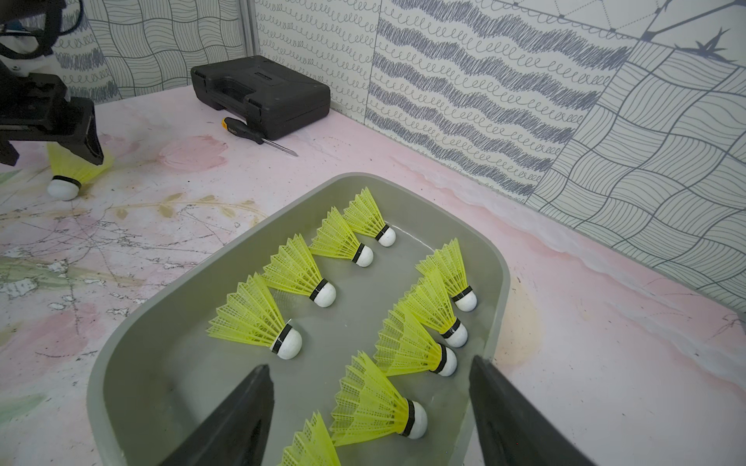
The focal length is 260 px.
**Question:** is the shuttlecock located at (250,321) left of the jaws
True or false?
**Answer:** true

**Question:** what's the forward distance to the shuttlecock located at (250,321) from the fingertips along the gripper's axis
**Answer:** 0.112 metres

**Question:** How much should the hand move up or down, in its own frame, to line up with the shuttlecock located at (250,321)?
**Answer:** down 0.087 metres

